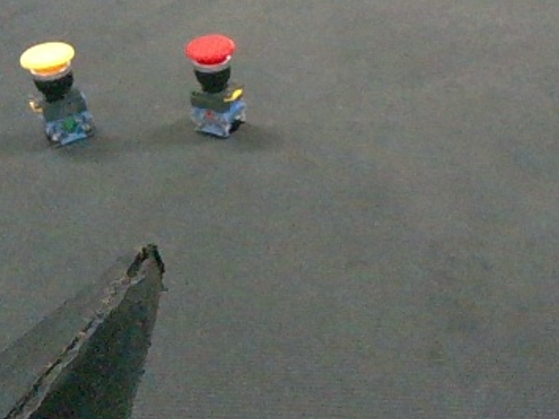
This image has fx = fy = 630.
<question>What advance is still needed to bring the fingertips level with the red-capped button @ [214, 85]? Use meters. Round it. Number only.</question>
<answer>0.38</answer>
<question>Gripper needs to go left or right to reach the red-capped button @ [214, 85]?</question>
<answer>left</answer>
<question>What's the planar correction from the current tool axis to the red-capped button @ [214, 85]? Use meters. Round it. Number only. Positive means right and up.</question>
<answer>-0.13, -0.16</answer>
